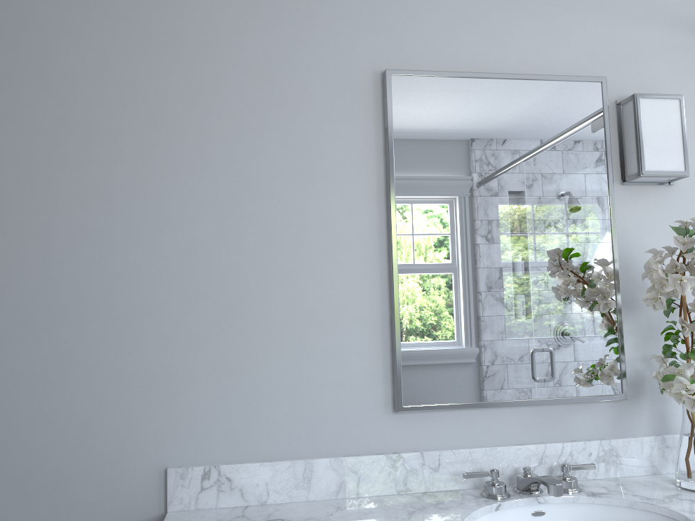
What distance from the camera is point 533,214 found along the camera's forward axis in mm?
1831

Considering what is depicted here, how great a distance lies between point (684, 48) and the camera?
1990 mm

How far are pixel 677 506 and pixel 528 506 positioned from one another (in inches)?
14.0

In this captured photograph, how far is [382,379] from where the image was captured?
175 centimetres

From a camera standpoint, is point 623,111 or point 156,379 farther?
point 623,111

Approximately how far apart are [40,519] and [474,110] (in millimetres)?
1611

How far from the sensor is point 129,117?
1.71 m

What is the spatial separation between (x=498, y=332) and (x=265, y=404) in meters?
0.69

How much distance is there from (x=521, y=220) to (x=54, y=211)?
1.30m

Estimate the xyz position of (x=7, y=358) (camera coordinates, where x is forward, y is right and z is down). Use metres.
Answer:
(1.60, -0.87, 0.25)

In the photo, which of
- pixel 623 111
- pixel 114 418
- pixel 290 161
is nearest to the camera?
pixel 114 418

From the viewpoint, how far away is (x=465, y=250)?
1.79 meters

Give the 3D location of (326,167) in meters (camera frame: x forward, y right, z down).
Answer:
(1.78, -0.06, -0.27)

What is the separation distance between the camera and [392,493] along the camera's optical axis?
1701 millimetres

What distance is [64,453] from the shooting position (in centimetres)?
160

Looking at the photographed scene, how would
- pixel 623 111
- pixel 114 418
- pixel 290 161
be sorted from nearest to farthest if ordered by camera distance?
pixel 114 418 < pixel 290 161 < pixel 623 111

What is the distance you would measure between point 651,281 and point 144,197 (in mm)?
1419

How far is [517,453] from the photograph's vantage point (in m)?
1.76

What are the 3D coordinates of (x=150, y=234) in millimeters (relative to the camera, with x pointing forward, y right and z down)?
(1687, -532, -71)

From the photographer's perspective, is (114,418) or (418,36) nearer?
(114,418)

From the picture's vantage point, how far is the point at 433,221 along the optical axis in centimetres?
178

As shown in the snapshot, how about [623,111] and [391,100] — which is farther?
[623,111]

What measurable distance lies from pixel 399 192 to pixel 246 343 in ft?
1.98
